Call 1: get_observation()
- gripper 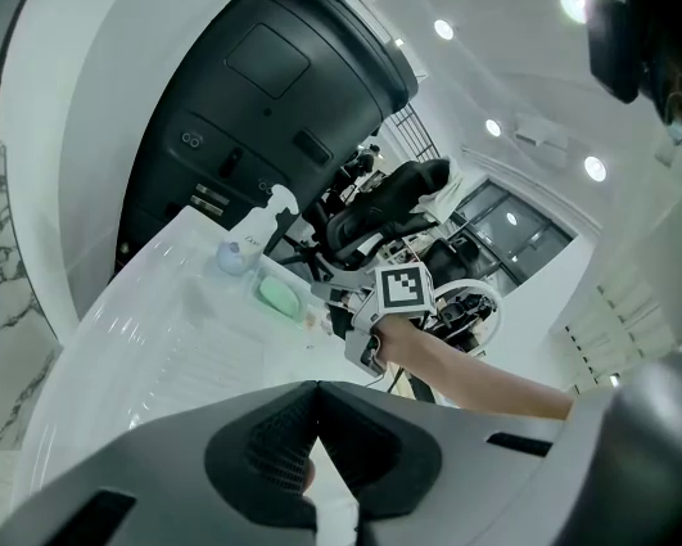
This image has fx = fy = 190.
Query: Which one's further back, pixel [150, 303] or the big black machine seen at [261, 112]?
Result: The big black machine seen at [261, 112]
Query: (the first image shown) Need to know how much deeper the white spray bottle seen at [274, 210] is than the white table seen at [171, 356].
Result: Approx. 3.9 in
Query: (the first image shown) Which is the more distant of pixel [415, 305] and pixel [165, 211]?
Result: Pixel [165, 211]
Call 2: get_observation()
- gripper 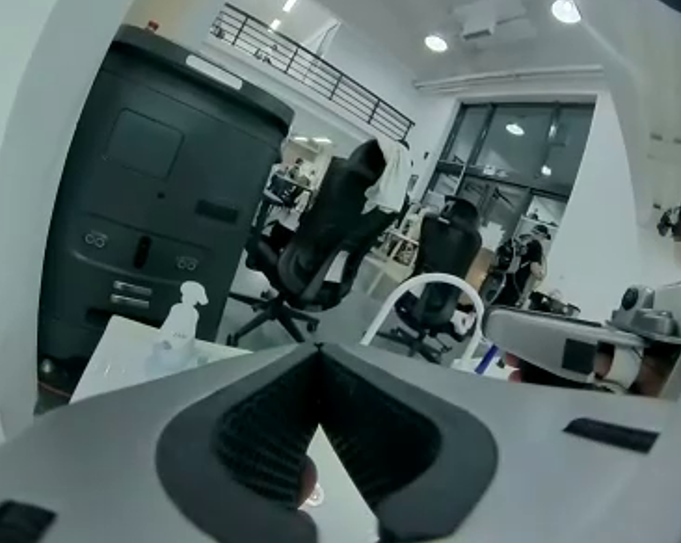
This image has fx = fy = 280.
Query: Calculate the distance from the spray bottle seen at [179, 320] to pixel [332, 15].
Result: Approx. 263.2 in
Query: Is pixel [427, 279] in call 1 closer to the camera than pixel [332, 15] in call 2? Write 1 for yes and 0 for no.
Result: 1
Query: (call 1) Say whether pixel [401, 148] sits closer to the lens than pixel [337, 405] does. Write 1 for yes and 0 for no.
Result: 0
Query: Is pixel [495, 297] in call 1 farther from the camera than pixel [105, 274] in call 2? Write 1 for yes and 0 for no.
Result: 0
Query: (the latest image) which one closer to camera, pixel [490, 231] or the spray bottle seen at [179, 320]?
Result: The spray bottle seen at [179, 320]
